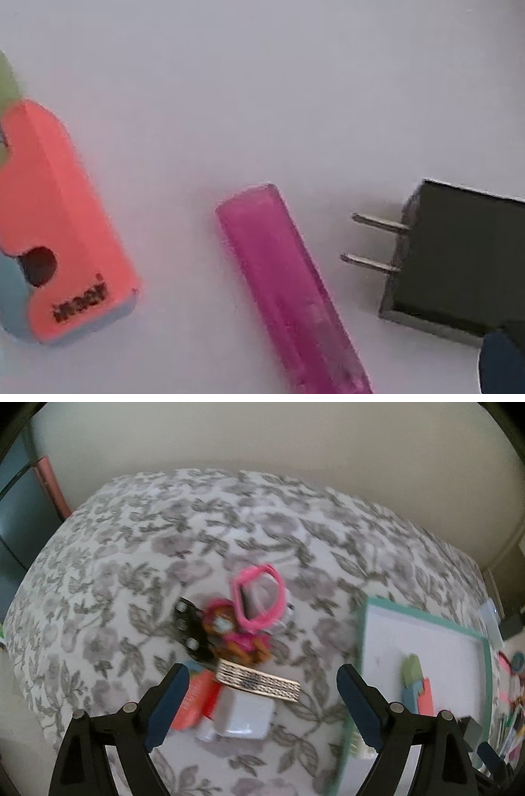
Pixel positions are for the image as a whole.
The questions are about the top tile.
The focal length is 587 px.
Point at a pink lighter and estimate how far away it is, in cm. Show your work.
Pixel: (299, 318)
Endpoints: (267, 334), (333, 304)
Size in the image = √((333 − 267)² + (334 − 304)²) = 72 px
Real size ≈ 2.0 cm
Distance from the camera = focal length × real size ÷ size in the image = 587 × 2.0 ÷ 72 = 16.3 cm
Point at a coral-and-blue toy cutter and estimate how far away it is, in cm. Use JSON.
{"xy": [42, 212], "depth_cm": 16.0}
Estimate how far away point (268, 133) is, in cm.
18.9
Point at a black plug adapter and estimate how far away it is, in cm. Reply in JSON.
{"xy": [493, 264], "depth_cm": 14.5}
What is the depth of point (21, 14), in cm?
20.8
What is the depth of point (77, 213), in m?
0.159
